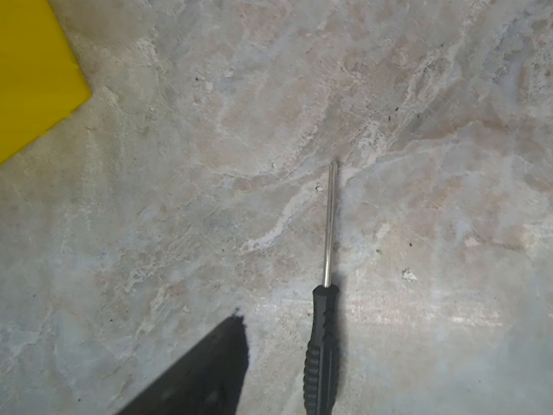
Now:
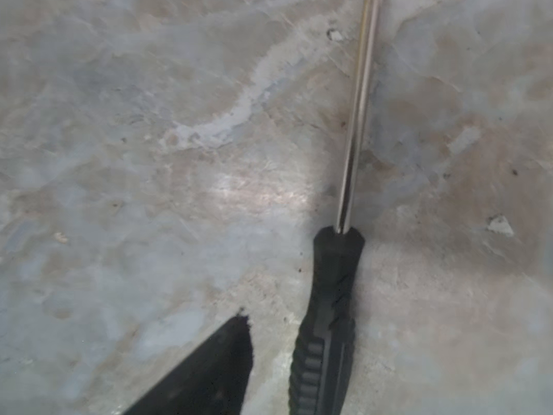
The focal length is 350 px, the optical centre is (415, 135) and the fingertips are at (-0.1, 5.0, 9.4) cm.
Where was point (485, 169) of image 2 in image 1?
[396, 245]
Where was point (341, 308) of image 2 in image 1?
[328, 329]
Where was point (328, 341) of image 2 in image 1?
[322, 349]
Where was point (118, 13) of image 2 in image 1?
[225, 191]
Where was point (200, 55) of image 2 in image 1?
[260, 205]
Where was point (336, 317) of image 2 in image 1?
[326, 333]
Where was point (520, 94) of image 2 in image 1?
[405, 205]
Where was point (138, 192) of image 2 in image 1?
[227, 277]
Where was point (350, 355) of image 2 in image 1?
[337, 365]
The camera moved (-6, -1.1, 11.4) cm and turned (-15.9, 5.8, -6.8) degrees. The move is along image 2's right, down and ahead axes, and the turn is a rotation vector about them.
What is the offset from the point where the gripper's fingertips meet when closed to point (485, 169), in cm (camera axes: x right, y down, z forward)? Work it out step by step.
Same point in image 1: (396, 245)
Lens distortion: small
Without the rotation = (396, 245) rotated by (15.9, -5.8, 6.8) degrees = (355, 140)
Parallax in x = 355 - 485 = -130 px
Pixels from centre = 355 - 415 = -60 px
Depth = (focal length * move right - pixels from centre * move ahead) / parallax = (350 * (-6) - (-60) * 11.4) / (-130) = (-2100 - (-684)) / (-130) = -1416 / (-130) = 10.9 cm
Right of the camera = (x - centre x) * depth / focal length = (485 - 415) * 10.9 / 350 = 2.2 cm
Down from the camera = (y - centre y) * depth / focal length = (169 - 135) * 10.9 / 350 = 1.1 cm
Offset = (right, down, depth) - fingertips = (2.2, 1.1, 10.9) - (-0.1, 5.0, 9.4) = (2.3, -3.9, 1.5) cm
Between the fingers? no
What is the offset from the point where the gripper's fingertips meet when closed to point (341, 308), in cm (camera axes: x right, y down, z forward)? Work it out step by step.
Same point in image 1: (328, 329)
Lens distortion: small, but non-square pixels can throw off triangulation
Depth ~ 11.0 cm
Right of the camera ~ -2.3 cm
Down from the camera ~ 5.1 cm
Offset = (right, down, depth) - fingertips = (-2.3, 5.1, 11.0) - (-0.1, 5.0, 9.4) = (-2.2, 0.1, 1.6) cm
Between the fingers? maybe
